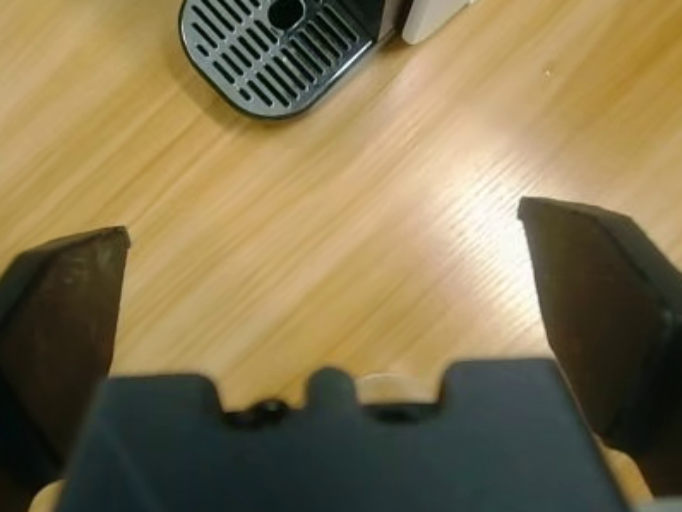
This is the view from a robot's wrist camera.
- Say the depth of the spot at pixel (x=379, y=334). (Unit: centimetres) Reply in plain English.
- Somewhere near 28.0 centimetres.
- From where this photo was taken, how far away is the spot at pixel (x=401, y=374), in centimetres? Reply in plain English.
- Roughly 28.0 centimetres from the viewpoint.
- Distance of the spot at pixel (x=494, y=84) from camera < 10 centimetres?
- No.
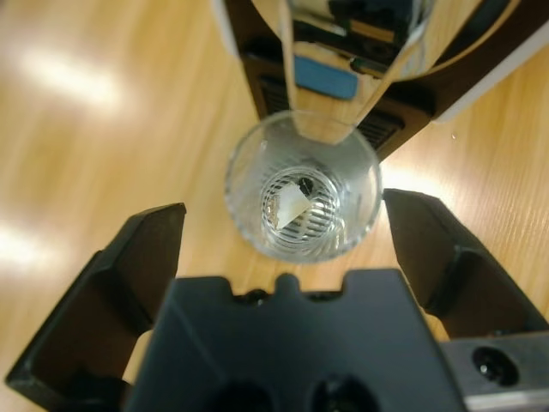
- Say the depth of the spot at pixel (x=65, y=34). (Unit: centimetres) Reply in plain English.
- Somewhere near 24.0 centimetres.
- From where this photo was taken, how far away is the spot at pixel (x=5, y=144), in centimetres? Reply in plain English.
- Roughly 23.3 centimetres from the viewpoint.
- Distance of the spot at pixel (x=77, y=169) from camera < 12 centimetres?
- No.
